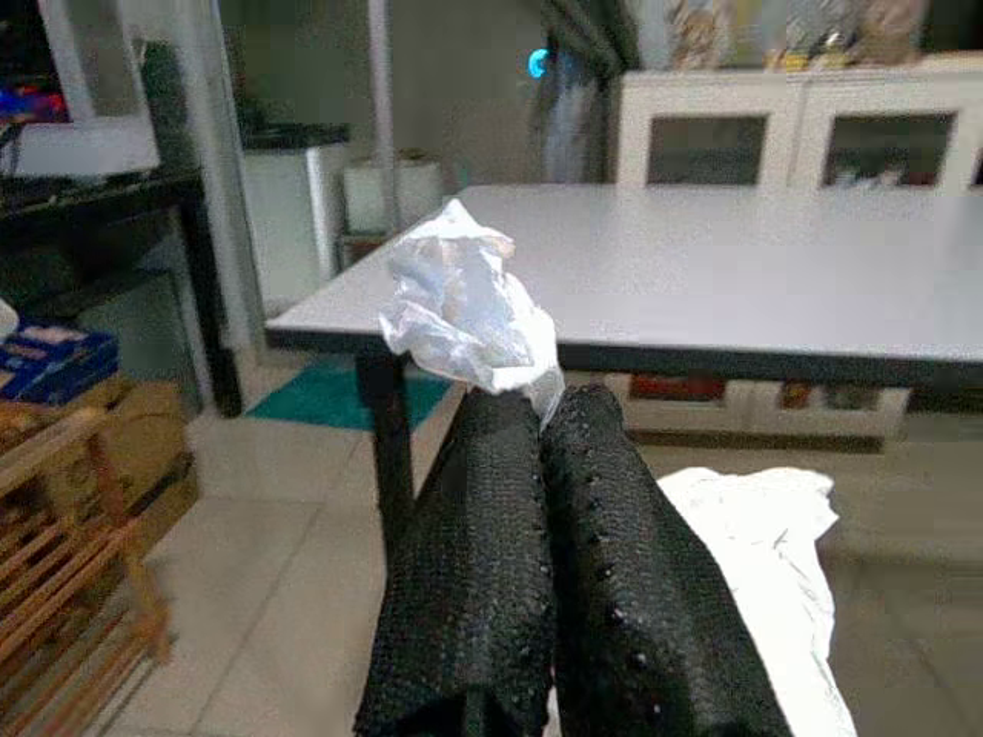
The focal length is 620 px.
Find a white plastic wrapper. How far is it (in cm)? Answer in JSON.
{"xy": [466, 318], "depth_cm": 9.0}
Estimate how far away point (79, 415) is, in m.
0.825
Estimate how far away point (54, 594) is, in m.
0.784
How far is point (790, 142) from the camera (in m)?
1.247
